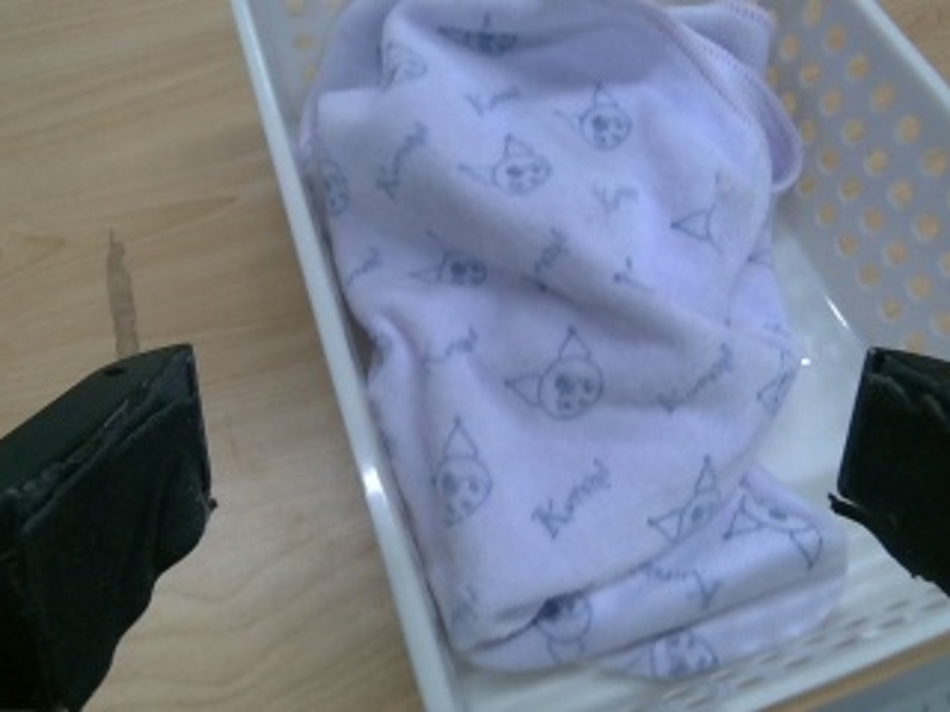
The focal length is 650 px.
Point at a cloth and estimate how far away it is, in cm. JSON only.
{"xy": [550, 152], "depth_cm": 21.1}
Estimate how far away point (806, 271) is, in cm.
26.7
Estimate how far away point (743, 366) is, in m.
0.190
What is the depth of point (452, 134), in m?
0.207
